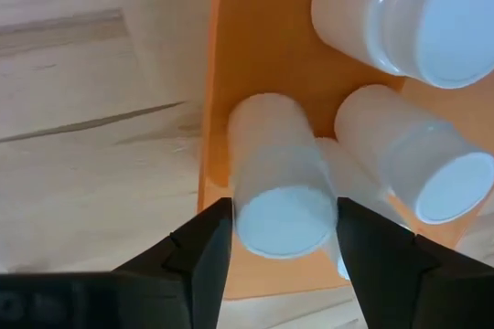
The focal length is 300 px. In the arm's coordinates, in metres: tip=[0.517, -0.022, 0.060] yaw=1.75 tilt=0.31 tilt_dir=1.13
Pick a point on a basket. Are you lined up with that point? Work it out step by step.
Basket: pixel (273, 55)
Spot straight below the gripper: (290, 213)
Offset right in the image ≈ 0.011 m (as if seen from straight overhead; perspective puts the point's pixel left of the landing spot)
Offset up in the image ≈ 0.044 m
Image right, in the arm's axes = (cos(yaw), sin(yaw)) = (cos(1.75), sin(1.75)) = (-0.178, 0.984)
Image up, in the arm's axes = (-sin(yaw), cos(yaw)) = (-0.984, -0.178)
Move = offset right * image right + offset up * image up = 0.011 * (-0.178, 0.984) + 0.044 * (-0.984, -0.178) = (-0.045, 0.003) m
Goal = tip + move = (0.517, -0.022) + (-0.045, 0.003) = (0.472, -0.019) m
Distance to move = sqrt((-0.045)^2 + 0.003^2) = 0.045 m
Lined up (within 0.02 m)? 0.045 >= 0.02, so no
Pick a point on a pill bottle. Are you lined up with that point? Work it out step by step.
Pill bottle: pixel (278, 196)
Spot straight below the gripper: (290, 213)
Offset right in the image ≈ -0.007 m
Offset up in the image ≈ 0.016 m
Image right, in the arm's axes = (cos(yaw), sin(yaw)) = (cos(1.75), sin(1.75)) = (-0.178, 0.984)
Image up, in the arm's axes = (-sin(yaw), cos(yaw)) = (-0.984, -0.178)
Move = offset right * image right + offset up * image up = -0.007 * (-0.178, 0.984) + 0.016 * (-0.984, -0.178) = (-0.014, -0.010) m
Goal = tip + move = (0.517, -0.022) + (-0.014, -0.010) = (0.503, -0.032) m
Distance to move = sqrt((-0.014)^2 + (-0.010)^2) = 0.017 m
Lined up (within 0.02 m)? 0.017 < 0.02, so yes
